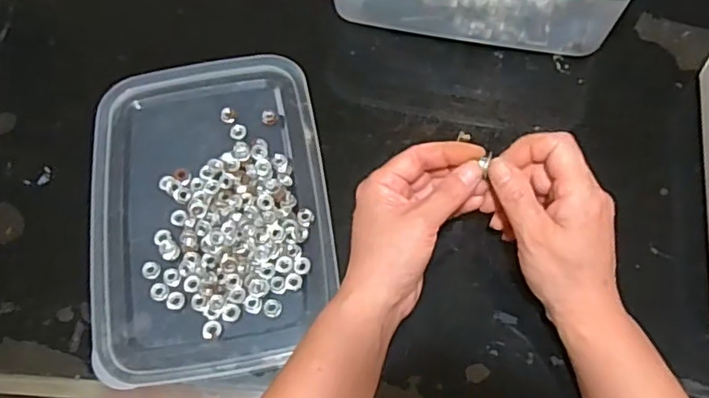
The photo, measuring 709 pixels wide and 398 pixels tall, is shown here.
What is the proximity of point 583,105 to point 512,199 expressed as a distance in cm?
14.6

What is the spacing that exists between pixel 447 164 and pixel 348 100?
0.12 meters

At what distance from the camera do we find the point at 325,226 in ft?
1.39

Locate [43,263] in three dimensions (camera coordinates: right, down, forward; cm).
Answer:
(-22.3, 4.6, 42.3)

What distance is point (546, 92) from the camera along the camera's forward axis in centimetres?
47.1

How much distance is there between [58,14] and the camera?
0.52 m

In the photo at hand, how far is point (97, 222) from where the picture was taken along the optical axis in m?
0.43

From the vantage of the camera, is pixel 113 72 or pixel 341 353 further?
pixel 113 72

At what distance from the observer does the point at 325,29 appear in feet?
1.63

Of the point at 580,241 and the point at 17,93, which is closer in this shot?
the point at 580,241

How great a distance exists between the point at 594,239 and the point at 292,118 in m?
0.23

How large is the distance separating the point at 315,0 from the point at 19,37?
10.23 inches

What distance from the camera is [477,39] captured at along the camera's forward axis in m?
0.49

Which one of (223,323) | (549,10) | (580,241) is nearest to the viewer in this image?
(580,241)

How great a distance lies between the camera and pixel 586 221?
1.141 feet

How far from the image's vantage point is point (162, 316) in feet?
1.32

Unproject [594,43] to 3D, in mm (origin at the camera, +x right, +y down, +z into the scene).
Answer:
(185, -120, 475)

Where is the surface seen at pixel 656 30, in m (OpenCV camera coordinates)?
(0.239, -0.133, 0.489)

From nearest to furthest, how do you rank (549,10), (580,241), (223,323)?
(580,241), (223,323), (549,10)

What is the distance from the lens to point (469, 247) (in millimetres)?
418

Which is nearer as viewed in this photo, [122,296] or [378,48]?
[122,296]

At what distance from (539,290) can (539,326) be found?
0.156 ft

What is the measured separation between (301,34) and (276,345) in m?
0.25
